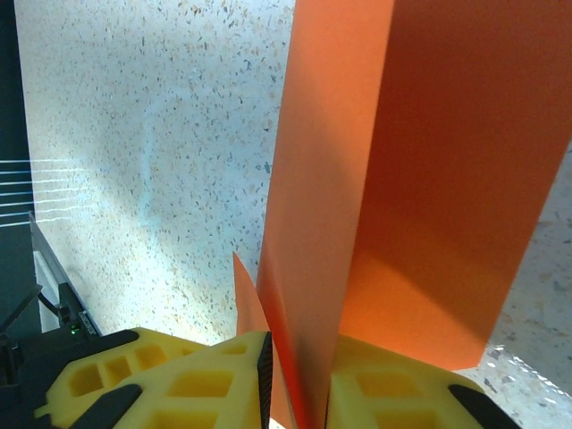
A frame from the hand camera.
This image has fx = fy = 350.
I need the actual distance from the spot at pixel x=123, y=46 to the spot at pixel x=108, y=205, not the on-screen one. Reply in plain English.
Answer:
Straight-line distance, the spot at pixel x=123, y=46 to the spot at pixel x=108, y=205: 13.4 cm.
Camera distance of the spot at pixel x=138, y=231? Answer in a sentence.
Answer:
In this image, the depth of the spot at pixel x=138, y=231 is roughly 26.6 cm.
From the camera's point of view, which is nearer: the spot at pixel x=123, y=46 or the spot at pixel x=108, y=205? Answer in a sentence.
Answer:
Looking at the spot at pixel x=123, y=46 and the spot at pixel x=108, y=205, what sits nearer the lens is the spot at pixel x=123, y=46.
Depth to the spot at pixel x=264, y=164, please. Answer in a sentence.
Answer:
The camera depth at the spot at pixel x=264, y=164 is 15.3 cm.
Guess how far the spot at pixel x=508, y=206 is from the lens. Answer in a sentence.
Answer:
The distance between the lens and the spot at pixel x=508, y=206 is 8.5 cm.
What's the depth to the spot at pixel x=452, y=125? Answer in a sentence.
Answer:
In this image, the depth of the spot at pixel x=452, y=125 is roughly 8.2 cm.
